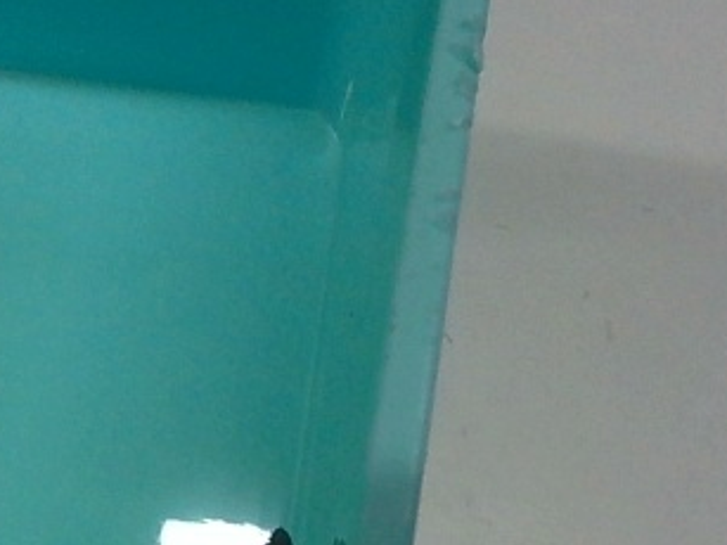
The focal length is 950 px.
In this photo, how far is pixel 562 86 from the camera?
7.79 inches

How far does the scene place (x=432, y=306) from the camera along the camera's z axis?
0.071m

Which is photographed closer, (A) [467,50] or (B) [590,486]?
(A) [467,50]

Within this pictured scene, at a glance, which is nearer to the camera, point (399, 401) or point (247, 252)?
point (399, 401)

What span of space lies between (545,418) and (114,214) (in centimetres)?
8.4

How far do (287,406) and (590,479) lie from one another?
5.3 centimetres

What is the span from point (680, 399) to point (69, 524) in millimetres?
107

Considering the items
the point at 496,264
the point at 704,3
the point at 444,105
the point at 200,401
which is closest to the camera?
the point at 444,105

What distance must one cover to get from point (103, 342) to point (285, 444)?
0.036m

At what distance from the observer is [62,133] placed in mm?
172

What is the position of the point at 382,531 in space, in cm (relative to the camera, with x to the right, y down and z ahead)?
(0.1, 1.9, 6.9)

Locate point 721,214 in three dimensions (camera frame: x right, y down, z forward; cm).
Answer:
(6.7, -1.0, 19.0)

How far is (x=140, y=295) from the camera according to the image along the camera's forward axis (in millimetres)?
163

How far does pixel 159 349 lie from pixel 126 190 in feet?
0.100

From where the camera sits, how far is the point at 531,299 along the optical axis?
176mm

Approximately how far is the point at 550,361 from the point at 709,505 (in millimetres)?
35

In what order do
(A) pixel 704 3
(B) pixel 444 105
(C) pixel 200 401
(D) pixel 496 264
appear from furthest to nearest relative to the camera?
(A) pixel 704 3 → (D) pixel 496 264 → (C) pixel 200 401 → (B) pixel 444 105

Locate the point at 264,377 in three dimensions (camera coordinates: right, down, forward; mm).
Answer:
(-17, 18, 160)

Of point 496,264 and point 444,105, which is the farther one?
point 496,264

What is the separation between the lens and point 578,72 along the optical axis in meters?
0.200

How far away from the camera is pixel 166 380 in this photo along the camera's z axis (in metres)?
0.158

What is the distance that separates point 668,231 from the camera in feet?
0.613

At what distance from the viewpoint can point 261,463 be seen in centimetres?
15.5
